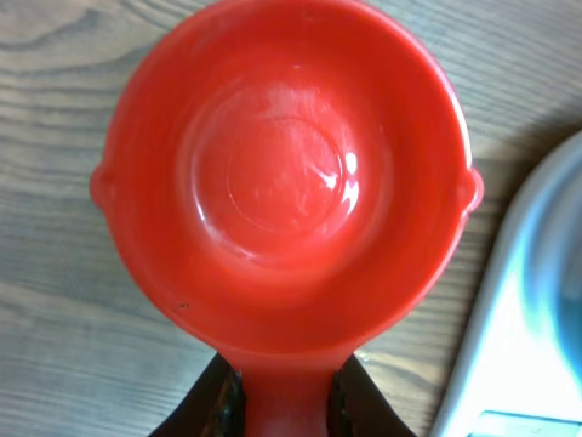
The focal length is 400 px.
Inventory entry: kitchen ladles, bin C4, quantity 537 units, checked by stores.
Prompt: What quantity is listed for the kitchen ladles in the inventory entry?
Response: The entry lists a quantity of 537 units.

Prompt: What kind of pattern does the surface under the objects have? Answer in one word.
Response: Woodgrain

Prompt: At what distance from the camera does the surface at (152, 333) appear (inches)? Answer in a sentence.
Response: The depth is 7.3 inches.

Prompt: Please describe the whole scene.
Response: A dark gripper at the bottom edge holds a shiny red, cup-like item by its handle. Below it is a greyish-brown surface with a wood-like look. A white and blue object is partly visible at the right edge.

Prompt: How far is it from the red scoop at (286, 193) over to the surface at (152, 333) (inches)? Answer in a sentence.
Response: It's about 5.0 inches.

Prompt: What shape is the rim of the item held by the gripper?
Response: Its rim is round, with a small bump sticking out on each side.

